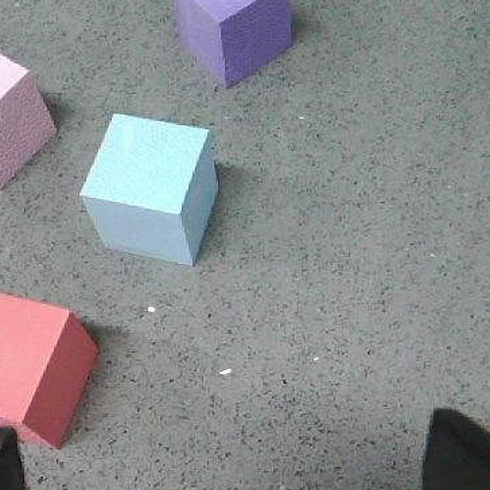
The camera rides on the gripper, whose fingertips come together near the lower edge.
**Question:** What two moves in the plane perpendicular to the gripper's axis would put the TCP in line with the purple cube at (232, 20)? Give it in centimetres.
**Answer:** right by 0.3 cm, up by 8.1 cm

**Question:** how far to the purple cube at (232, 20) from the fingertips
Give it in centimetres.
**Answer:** 37.4 cm

